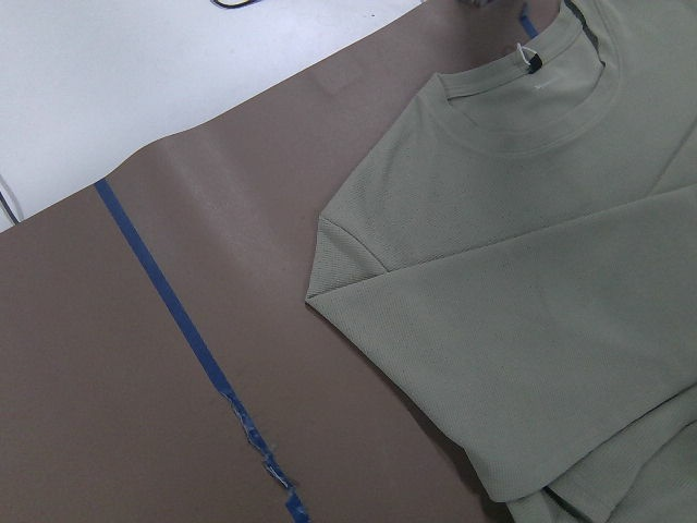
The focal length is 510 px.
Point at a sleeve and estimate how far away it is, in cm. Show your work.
Pixel: (534, 342)
Endpoints: (501, 242), (524, 495)
Apparent span = sqrt((524 - 501)^2 + (495 - 242)^2) = 254 px
True span: about 18.9 cm
Distance = focal length * true span / apparent span = 510 * 18.9 / 254 = 37.9 cm
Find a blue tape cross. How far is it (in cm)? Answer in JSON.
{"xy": [294, 506], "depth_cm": 35.3}
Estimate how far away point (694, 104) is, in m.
0.462
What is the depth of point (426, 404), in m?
0.376
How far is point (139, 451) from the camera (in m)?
0.357
